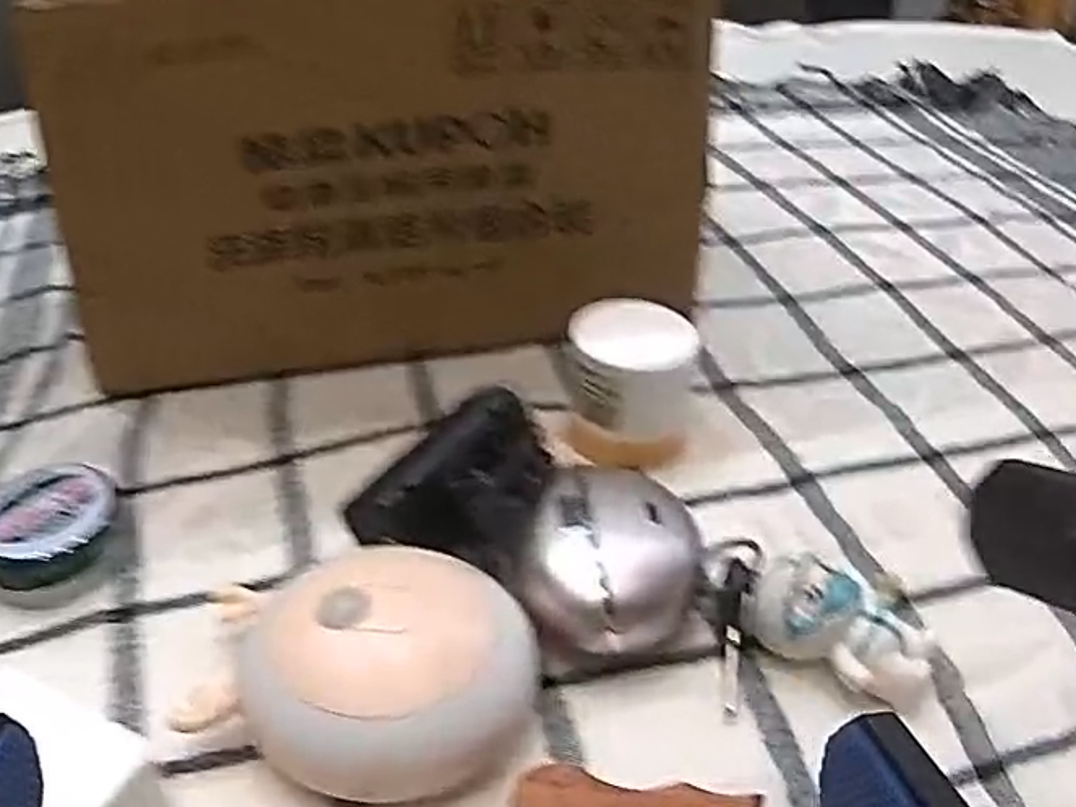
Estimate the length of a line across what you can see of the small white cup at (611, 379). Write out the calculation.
Physical size ≈ 3.9 cm
Endpoints: (566, 379), (692, 379)
Size in the image = 692 - 566 = 126 px
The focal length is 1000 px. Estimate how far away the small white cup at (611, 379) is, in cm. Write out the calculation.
Distance from the camera = focal length * physical size / size in the image = 1000 * 3.9 / 126 = 31.0 cm
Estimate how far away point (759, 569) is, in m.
0.271
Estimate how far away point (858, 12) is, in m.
2.863
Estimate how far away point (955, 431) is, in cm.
31.8
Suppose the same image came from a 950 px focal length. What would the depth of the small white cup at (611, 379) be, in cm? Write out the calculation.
Distance from the camera = focal length * physical size / size in the image = 950 * 3.9 / 126 = 29.4 cm
